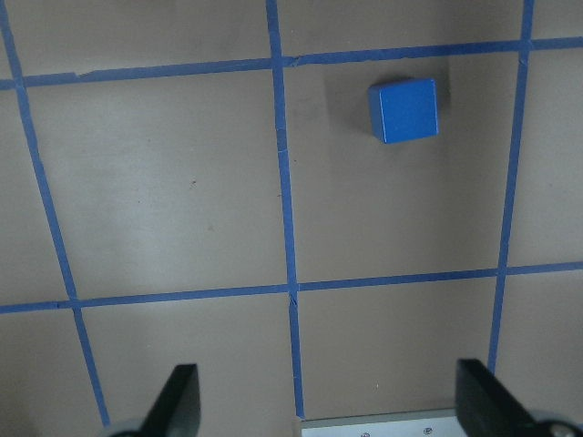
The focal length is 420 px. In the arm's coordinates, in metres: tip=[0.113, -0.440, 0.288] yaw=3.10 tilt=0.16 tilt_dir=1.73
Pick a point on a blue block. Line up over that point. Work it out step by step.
Blue block: pixel (404, 106)
Going straight down, the gripper lands at: (297, 203)
Offset right in the image ≈ 0.092 m
Offset up in the image ≈ 0.096 m
Image right, in the arm's axes = (cos(yaw), sin(yaw)) = (cos(3.10), sin(3.10)) = (-0.999, 0.042)
Image up, in the arm's axes = (-sin(yaw), cos(yaw)) = (-0.042, -0.999)
Move = offset right × image right + offset up × image up = 0.092 × (-0.999, 0.042) + 0.096 × (-0.042, -0.999) = (-0.096, -0.092) m
Target = tip + move = (0.113, -0.440) + (-0.096, -0.092) = (0.017, -0.532) m
Distance to move = √((-0.096)² + (-0.092)²) = 0.133 m
Lined up to begin with (within 0.02 m)? 0.133 ≥ 0.02, so no
